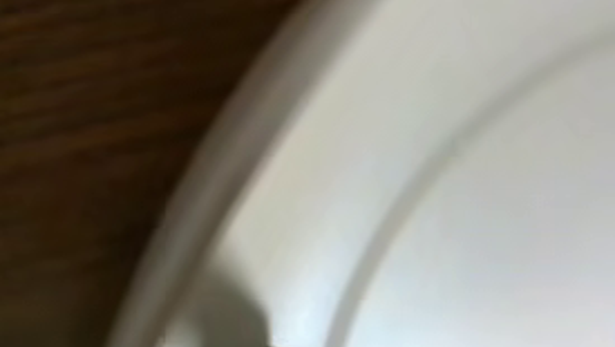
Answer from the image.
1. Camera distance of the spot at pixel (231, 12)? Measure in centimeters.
8.9
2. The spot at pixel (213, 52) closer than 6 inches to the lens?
yes
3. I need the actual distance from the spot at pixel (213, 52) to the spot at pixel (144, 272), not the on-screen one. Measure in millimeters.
30
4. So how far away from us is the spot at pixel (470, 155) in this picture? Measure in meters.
0.108
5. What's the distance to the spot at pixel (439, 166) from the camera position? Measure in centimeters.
10.7
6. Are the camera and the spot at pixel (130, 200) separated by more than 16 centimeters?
no
